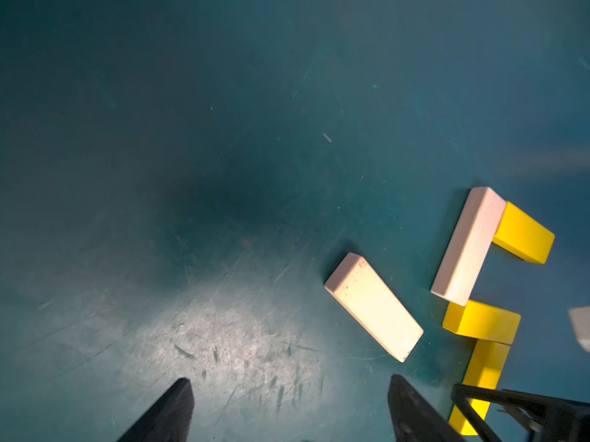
[request] Am I, at my fingertips, closer than 0.12 metres to the lowest yellow bar at x=486, y=365?
[reply] No
